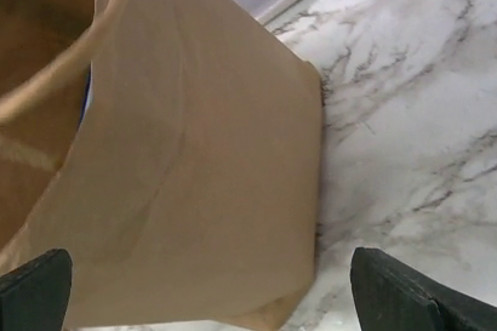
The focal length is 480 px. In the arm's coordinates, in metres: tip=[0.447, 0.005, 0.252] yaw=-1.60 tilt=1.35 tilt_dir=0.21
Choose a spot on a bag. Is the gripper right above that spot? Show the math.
Bag: pixel (177, 198)
Where the gripper would land: (483, 314)
Gap right in the image ≈ -0.058 m
Gap up in the image ≈ 0.043 m
Image right, in the arm's axes = (cos(yaw), sin(yaw)) = (cos(-1.60), sin(-1.60)) = (-0.029, -1.000)
Image up, in the arm's axes = (-sin(yaw), cos(yaw)) = (1.000, -0.029)
Move = gap right * image right + gap up * image up = -0.058 * (-0.029, -1.000) + 0.043 * (1.000, -0.029) = (0.045, 0.057) m
Target = tip + move = (0.447, 0.005) + (0.045, 0.057) = (0.492, 0.062) m
Distance to move = sqrt(0.045^2 + 0.057^2) = 0.073 m
Lined up (within 0.02 m)? 0.073 >= 0.02, so no
